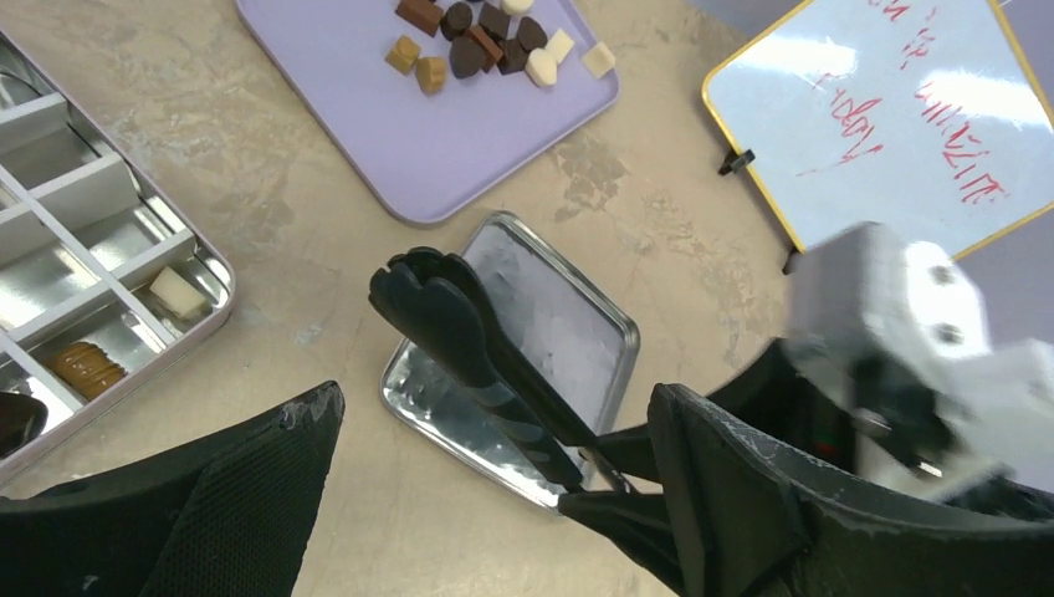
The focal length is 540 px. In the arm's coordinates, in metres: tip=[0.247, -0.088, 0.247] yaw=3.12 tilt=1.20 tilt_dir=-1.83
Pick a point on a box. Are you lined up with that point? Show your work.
Box: at (221, 277)
Where the gripper would land if lowered vertically: (327, 436)
Error right in the image ≈ -0.074 m
Error up in the image ≈ 0.080 m
Image right, in the arm's axes = (cos(yaw), sin(yaw)) = (cos(3.12), sin(3.12)) = (-1.000, 0.022)
Image up, in the arm's axes = (-sin(yaw), cos(yaw)) = (-0.022, -1.000)
Move = error right × image right + error up × image up = -0.074 × (-1.000, 0.022) + 0.080 × (-0.022, -1.000) = (0.072, -0.082) m
Goal = tip + move = (0.247, -0.088) + (0.072, -0.082) = (0.319, -0.170) m
Length of the move = √(0.072² + (-0.082)²) = 0.109 m
Lined up (within 0.02 m)? 0.109 ≥ 0.02, so no
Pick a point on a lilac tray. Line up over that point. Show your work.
Lilac tray: at (412, 138)
Where the gripper would land if lowered vertically: (327, 436)
Error right in the image ≈ 0.036 m
Error up in the image ≈ 0.227 m
Image right, in the arm's axes = (cos(yaw), sin(yaw)) = (cos(3.12), sin(3.12)) = (-1.000, 0.022)
Image up, in the arm's axes = (-sin(yaw), cos(yaw)) = (-0.022, -1.000)
Move = error right × image right + error up × image up = 0.036 × (-1.000, 0.022) + 0.227 × (-0.022, -1.000) = (-0.041, -0.226) m
Goal = tip + move = (0.247, -0.088) + (-0.041, -0.226) = (0.206, -0.314) m
Length of the move = √((-0.041)² + (-0.226)²) = 0.230 m
Already lined up (within 0.02 m)? 0.230 ≥ 0.02, so no
